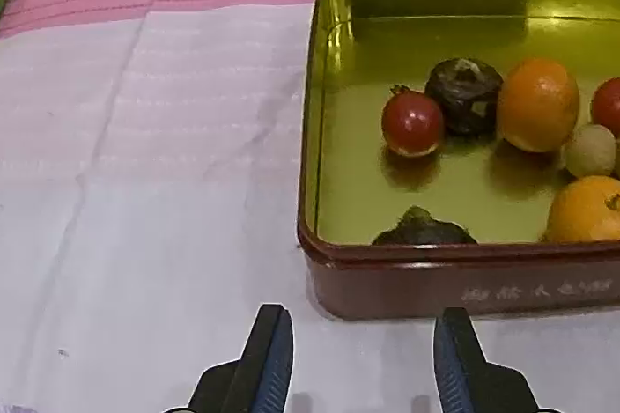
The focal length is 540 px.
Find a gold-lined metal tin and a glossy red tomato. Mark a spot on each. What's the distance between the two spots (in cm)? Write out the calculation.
Gold-lined metal tin: pixel (393, 11), depth ≈ 29.1 cm
Glossy red tomato: pixel (412, 121), depth ≈ 22.3 cm
Offset in the image plane ≈ 7.0 cm
Depth offset = 29.1 - 22.3 = 6.8 cm
Straight-line distance = √(offset in the image plane² + depth offset²) = √(7.0² + 6.8²) = 9.8 cm
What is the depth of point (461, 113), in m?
0.235
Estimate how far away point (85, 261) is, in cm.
21.6
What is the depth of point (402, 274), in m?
0.167
